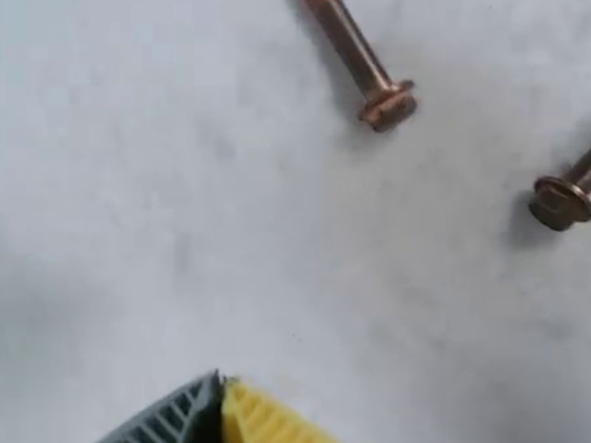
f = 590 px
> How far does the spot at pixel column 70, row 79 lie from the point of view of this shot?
about 19.9 centimetres
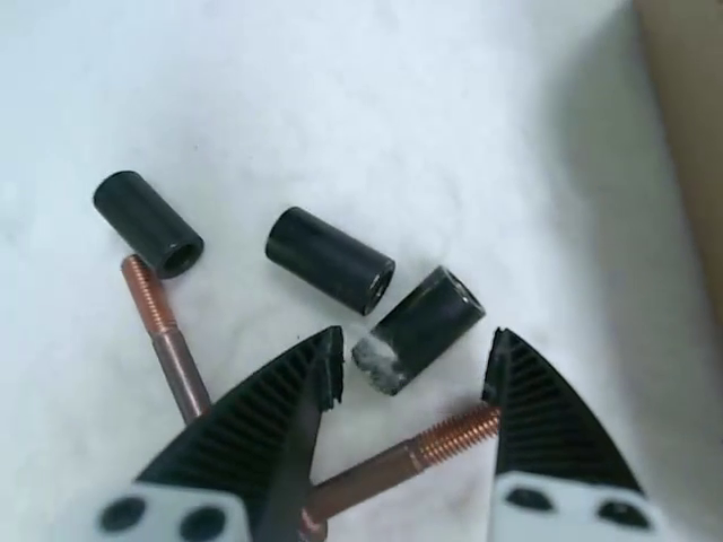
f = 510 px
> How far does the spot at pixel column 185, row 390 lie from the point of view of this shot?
about 17.7 centimetres
